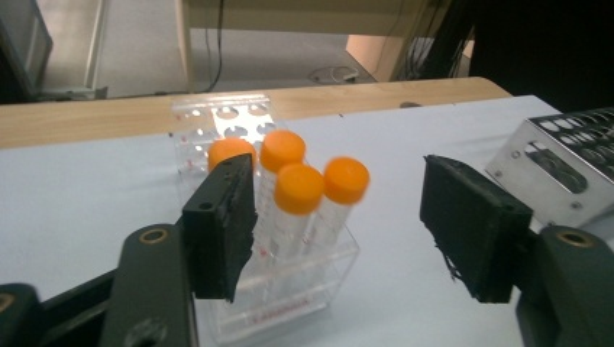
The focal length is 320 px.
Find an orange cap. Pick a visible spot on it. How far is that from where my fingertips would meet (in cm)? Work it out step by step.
Where the fingertips would meet: at (334, 179), depth: about 11.2 cm
Orange cap: at (299, 185), depth: about 12.8 cm
Ahead = object depth - fingertip depth = 12.8 - 11.2 = 1.6 cm
Right of the fingertips: about -1.3 cm
Down from the fingertips: about 0.3 cm
Distance = sqrt(ahead^2 + right^2 + down^2) = sqrt(1.6^2 + (-1.3)^2 + 0.3^2) = 2.1 cm
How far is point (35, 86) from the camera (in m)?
1.262
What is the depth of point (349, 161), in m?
0.143
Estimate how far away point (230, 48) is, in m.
2.034
